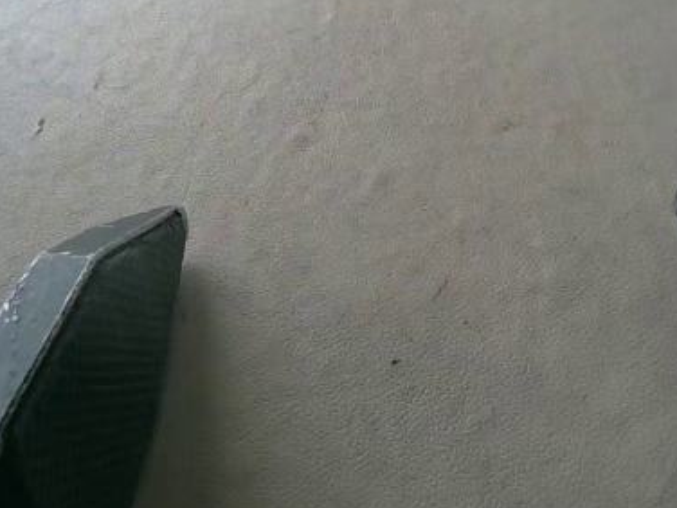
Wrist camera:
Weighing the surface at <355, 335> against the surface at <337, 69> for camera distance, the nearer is the surface at <355, 335>.
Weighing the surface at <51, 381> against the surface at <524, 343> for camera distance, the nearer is the surface at <51, 381>.
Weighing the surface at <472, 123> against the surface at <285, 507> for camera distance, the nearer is the surface at <285, 507>.
